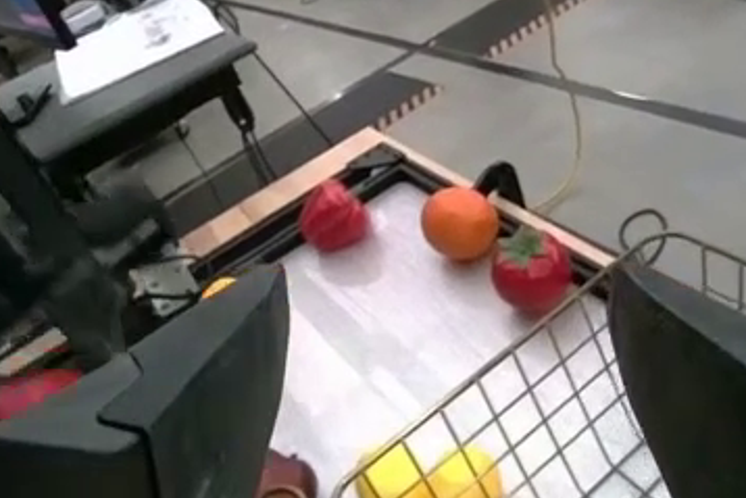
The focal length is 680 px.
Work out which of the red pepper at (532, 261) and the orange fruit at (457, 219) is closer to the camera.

The red pepper.

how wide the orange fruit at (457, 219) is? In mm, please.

76 mm.

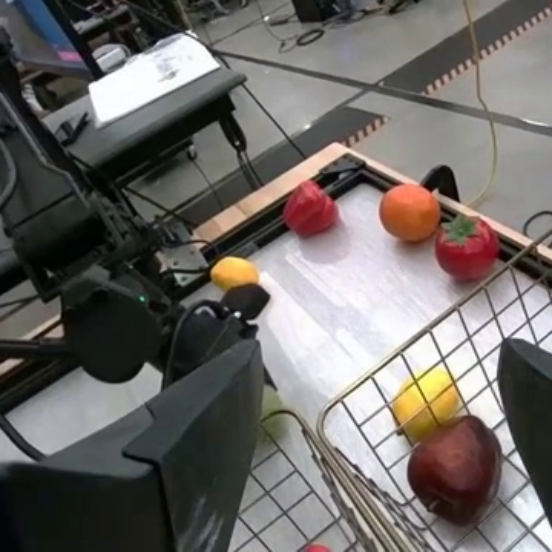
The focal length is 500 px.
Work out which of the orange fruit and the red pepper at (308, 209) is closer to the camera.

The orange fruit.

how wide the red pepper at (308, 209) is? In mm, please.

74 mm.

